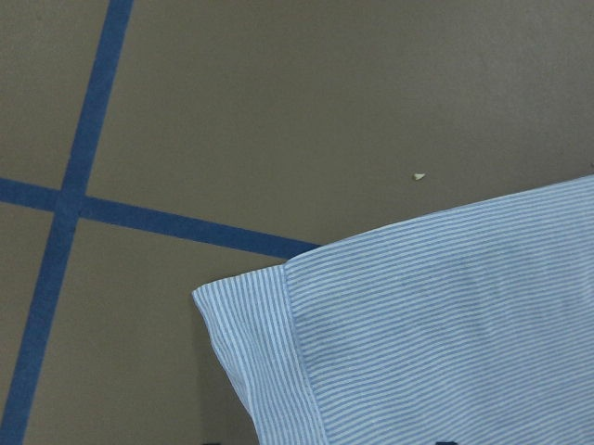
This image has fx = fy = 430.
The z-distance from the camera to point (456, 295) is 216 mm.
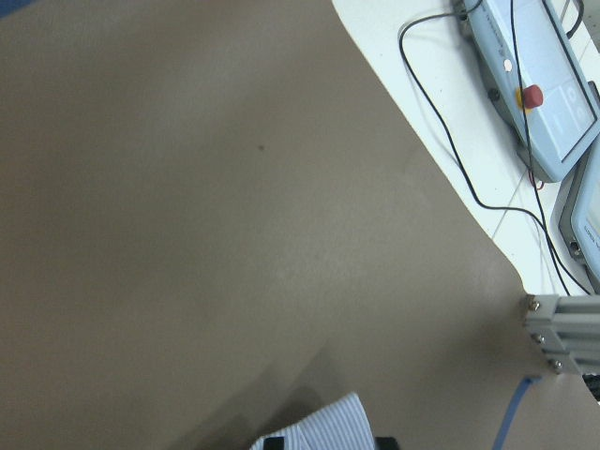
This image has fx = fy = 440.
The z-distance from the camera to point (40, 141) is 187 mm.
